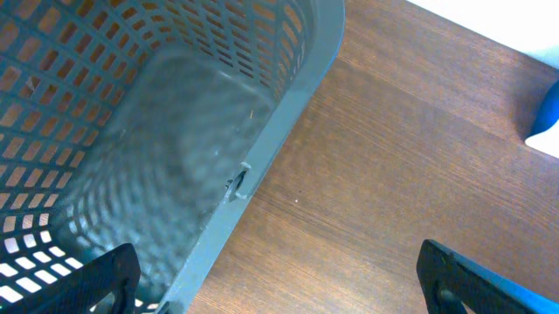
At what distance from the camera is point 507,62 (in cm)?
46.9

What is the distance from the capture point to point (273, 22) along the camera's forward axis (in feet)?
0.87

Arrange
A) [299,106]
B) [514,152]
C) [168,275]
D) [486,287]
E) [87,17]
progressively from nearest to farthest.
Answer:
[486,287] → [299,106] → [87,17] → [168,275] → [514,152]

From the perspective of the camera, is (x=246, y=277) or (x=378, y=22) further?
(x=378, y=22)

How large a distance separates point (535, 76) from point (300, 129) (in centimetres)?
40.1

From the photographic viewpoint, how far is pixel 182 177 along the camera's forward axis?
1.431ft

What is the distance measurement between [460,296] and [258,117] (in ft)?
1.28

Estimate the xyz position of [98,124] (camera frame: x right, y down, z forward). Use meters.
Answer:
(-0.275, -0.051, 0.423)

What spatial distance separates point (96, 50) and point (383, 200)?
457 millimetres

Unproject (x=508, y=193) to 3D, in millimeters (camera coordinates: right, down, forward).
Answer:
(363, 56, 446)

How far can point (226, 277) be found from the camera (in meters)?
0.44

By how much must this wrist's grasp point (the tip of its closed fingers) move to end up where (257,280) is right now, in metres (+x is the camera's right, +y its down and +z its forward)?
(-0.036, 0.158, 0.348)

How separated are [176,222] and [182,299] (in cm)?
26.8

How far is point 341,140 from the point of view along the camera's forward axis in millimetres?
463

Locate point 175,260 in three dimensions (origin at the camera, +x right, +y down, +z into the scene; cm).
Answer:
(-15.8, 15.3, 42.2)

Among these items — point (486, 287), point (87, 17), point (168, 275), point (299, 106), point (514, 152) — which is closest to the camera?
point (486, 287)

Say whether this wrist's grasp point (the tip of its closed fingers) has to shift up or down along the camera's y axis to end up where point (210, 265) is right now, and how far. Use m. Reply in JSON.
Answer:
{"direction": "down", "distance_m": 0.035}

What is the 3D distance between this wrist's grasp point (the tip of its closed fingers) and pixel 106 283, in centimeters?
5.0

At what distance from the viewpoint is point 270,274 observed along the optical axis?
443 mm

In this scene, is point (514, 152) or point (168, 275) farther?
point (514, 152)

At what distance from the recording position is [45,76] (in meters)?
0.32

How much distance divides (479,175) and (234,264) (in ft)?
1.36

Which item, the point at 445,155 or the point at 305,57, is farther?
the point at 445,155

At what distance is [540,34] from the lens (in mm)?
428

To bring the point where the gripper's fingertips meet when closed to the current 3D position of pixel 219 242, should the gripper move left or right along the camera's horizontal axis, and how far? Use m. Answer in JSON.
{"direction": "left", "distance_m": 0.038}

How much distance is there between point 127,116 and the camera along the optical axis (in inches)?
17.63

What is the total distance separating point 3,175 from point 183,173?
206 mm
